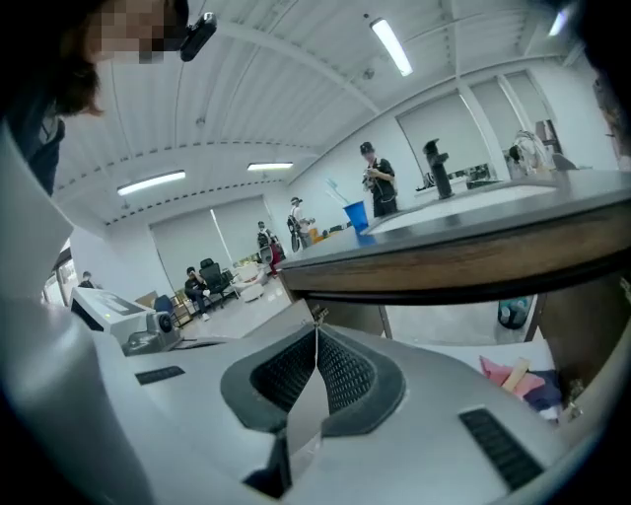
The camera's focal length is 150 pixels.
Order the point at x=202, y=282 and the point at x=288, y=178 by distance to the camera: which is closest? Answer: The point at x=202, y=282
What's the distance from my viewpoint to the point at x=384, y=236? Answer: About 0.7 feet
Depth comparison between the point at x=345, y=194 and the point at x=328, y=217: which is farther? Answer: The point at x=328, y=217
